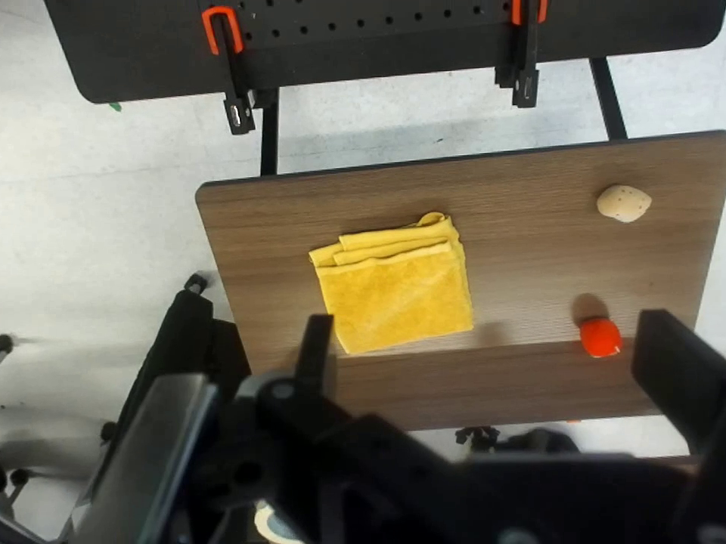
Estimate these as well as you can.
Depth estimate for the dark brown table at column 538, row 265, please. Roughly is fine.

70 centimeters

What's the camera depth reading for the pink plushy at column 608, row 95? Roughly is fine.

Can't see any pink plushy

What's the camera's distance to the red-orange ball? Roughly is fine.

72 centimeters

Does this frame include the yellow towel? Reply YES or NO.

YES

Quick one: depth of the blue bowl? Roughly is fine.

Blue bowl not found

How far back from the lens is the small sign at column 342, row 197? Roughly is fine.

Not visible

